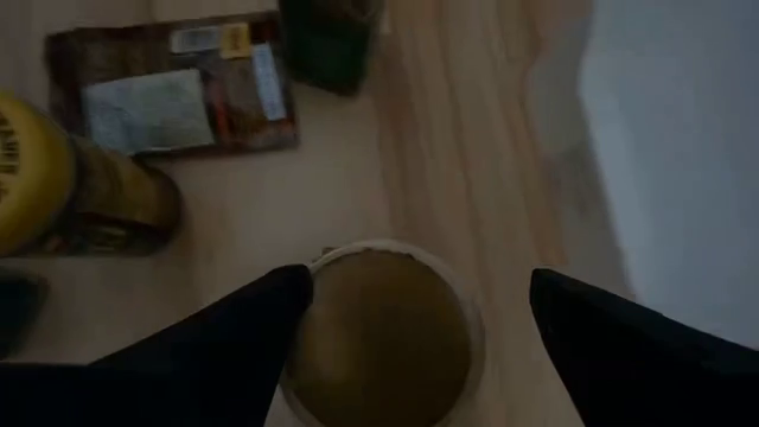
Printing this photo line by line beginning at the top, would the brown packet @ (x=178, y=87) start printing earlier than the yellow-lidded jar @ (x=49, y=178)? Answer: yes
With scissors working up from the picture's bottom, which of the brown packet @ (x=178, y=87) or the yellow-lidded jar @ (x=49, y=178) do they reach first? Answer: the yellow-lidded jar
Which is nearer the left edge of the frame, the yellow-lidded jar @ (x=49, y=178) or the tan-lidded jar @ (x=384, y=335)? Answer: the yellow-lidded jar
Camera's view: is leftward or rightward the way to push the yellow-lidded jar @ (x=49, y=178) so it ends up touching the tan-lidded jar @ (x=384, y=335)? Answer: rightward
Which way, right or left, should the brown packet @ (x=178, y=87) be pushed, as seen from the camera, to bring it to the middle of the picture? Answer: right
